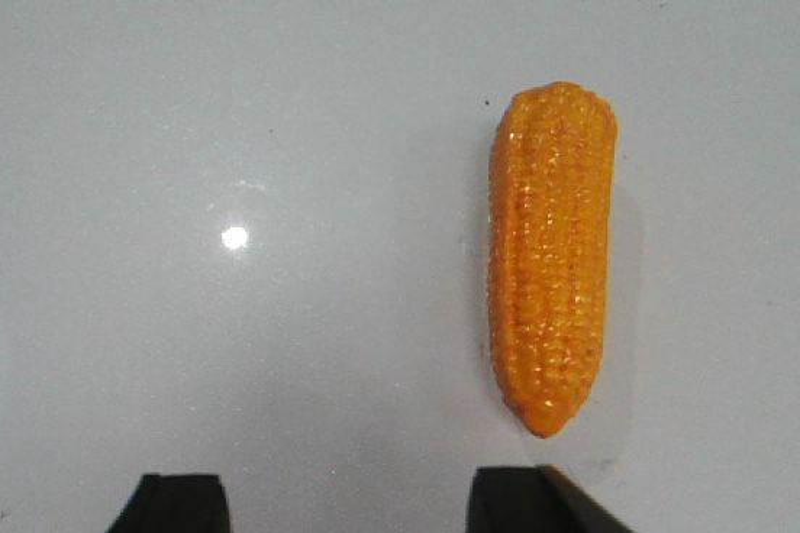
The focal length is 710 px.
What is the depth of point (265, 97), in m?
0.347
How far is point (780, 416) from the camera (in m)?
0.261
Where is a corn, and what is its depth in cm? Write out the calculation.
Position in the image: (557, 131)
Opposite edges: (535, 433), (557, 83)
Size in pixels = √((557 - 535)² + (433 - 83)²) = 351 px
Actual size ≈ 13.4 cm
Depth = focal length · actual size / size in pixels = 710 · 13.4 / 351 = 27.1 cm
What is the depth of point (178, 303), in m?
0.311
